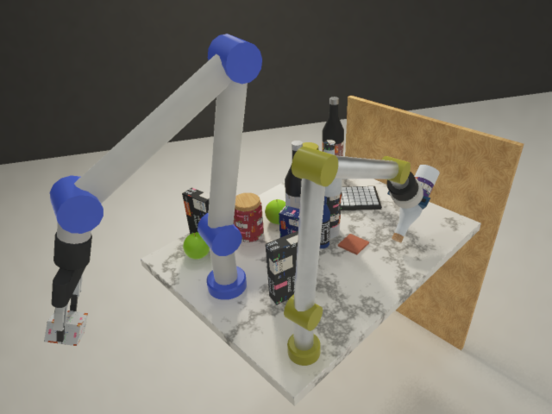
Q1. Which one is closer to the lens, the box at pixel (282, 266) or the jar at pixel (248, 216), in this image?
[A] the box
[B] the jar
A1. [A]

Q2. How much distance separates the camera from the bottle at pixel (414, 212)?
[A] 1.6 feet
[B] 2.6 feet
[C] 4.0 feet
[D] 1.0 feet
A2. [C]

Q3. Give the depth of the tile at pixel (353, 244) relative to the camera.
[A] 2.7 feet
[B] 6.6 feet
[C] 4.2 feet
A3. [C]

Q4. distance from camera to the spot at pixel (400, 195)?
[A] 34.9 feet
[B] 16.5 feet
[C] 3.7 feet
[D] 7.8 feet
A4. [C]

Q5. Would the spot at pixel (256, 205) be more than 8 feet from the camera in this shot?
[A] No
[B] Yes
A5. [A]

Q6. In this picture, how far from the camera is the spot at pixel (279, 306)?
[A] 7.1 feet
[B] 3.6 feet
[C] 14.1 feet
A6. [B]

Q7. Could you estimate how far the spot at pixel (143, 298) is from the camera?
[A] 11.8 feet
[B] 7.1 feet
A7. [B]

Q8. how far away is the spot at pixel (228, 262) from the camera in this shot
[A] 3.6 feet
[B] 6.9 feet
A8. [A]

